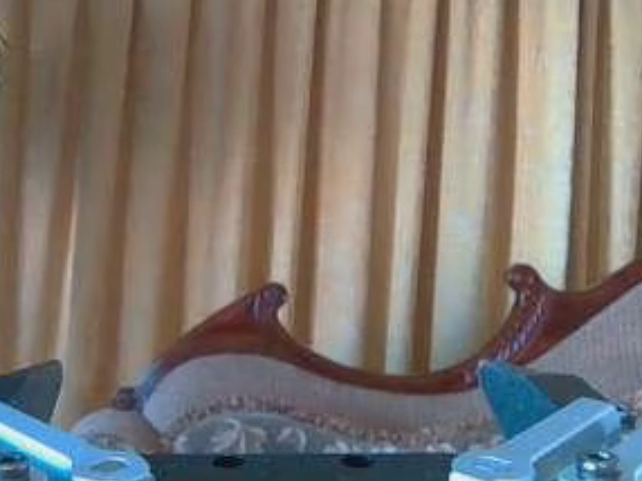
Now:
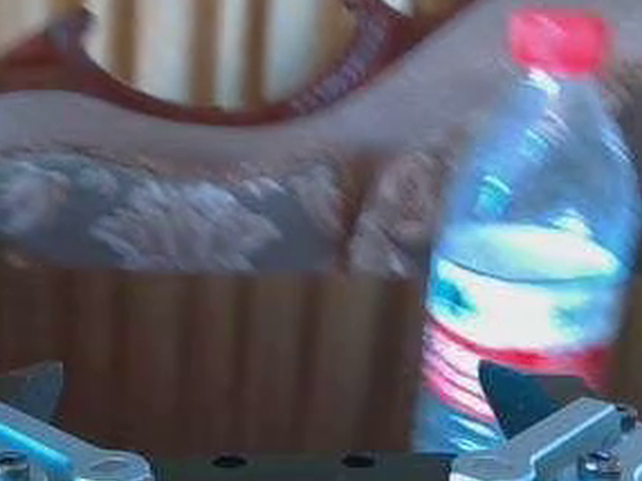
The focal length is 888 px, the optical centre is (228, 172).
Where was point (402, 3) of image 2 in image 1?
[562, 283]
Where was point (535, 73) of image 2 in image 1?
out of view
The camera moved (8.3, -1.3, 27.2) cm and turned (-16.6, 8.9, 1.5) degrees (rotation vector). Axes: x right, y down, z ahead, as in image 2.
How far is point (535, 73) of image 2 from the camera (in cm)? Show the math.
In image 1: out of view, so can't triangulate
Depth ~ 30.9 cm
